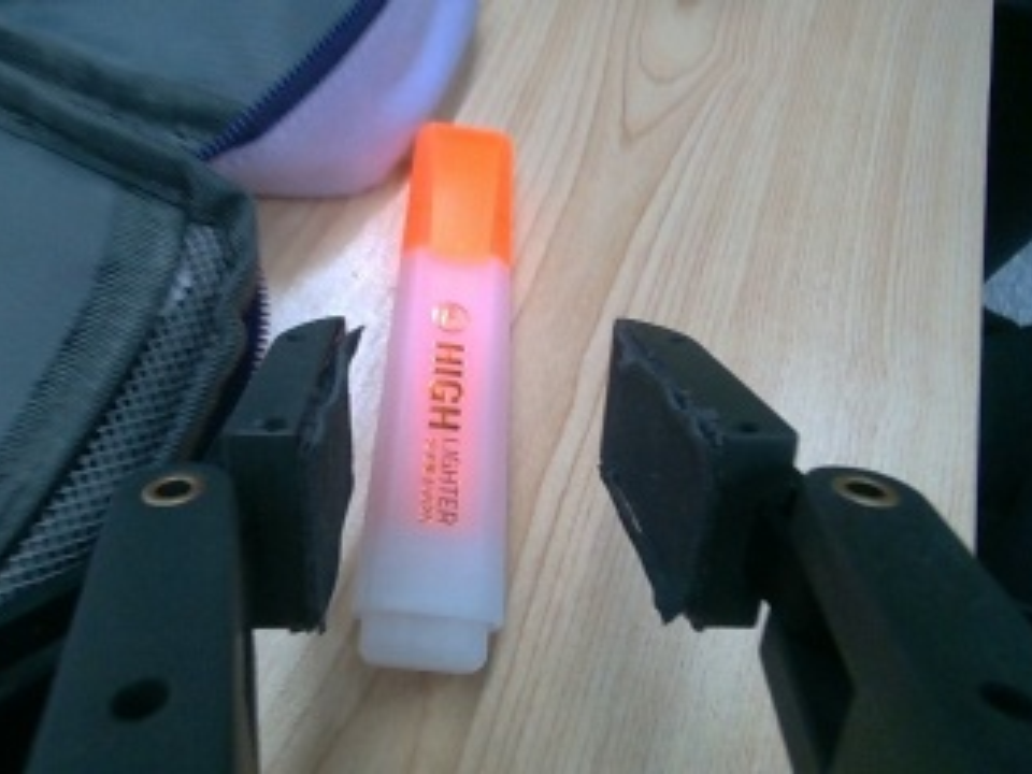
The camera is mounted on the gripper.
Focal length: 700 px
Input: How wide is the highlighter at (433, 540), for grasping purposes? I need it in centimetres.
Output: approx. 2.4 cm
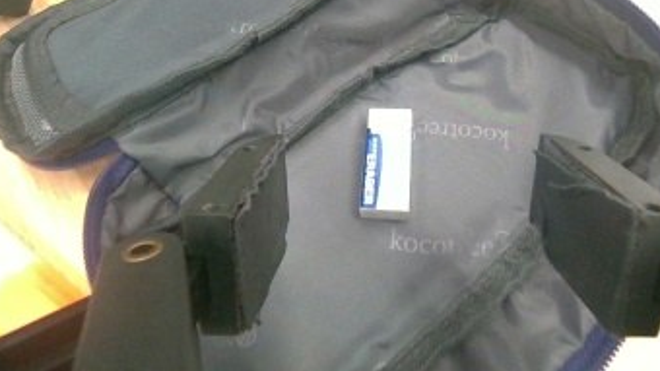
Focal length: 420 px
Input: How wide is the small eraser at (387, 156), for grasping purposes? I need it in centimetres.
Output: approx. 1.7 cm
